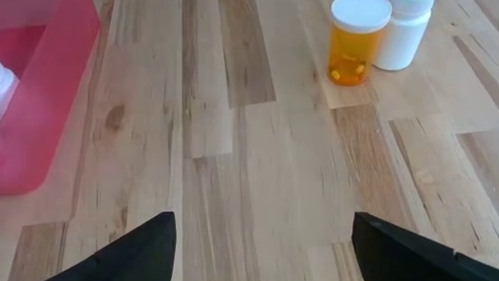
How far apart sideways are the gripper tips and the white cap at (361, 7), and in what direction? Round it. Tell me briefly.
About 9 cm right, I think.

Tell the distance of the fingers tips to the red basket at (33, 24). Round it. Answer in a sentence.
The red basket is 44 cm away.

Distance from the jaw tips to the white pill bottle at (392, 57) along the approach axis? Round it. Tell me briefly.
Approximately 21 cm.

